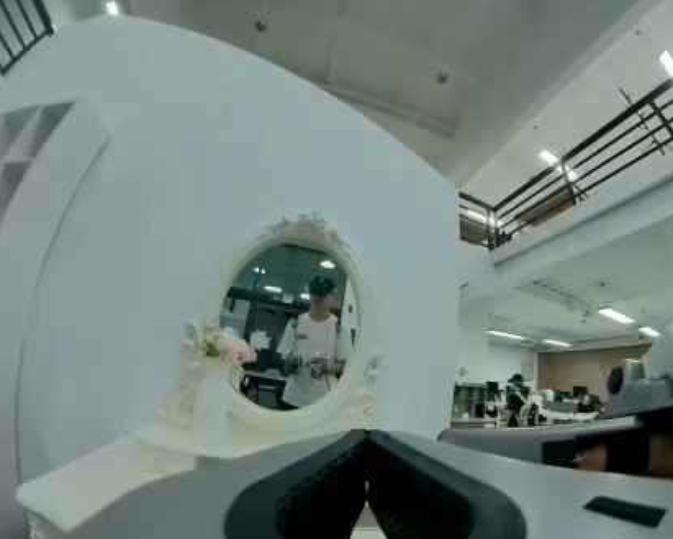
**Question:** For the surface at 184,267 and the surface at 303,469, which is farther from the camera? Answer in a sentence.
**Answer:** When the surface at 184,267 and the surface at 303,469 are compared by camera distance, the farther is the surface at 184,267.

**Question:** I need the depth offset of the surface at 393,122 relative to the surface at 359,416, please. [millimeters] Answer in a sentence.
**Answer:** The range offset of the surface at 393,122 beyond the surface at 359,416 is 4047 millimetres.

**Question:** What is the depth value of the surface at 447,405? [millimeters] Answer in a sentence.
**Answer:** The range from the camera to the surface at 447,405 is 778 millimetres.

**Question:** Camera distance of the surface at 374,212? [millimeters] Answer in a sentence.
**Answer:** The z-distance from the camera to the surface at 374,212 is 967 millimetres.

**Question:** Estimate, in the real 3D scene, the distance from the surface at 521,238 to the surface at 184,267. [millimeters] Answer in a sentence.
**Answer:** A straight line from the surface at 521,238 to the surface at 184,267 would be 3330 millimetres long.

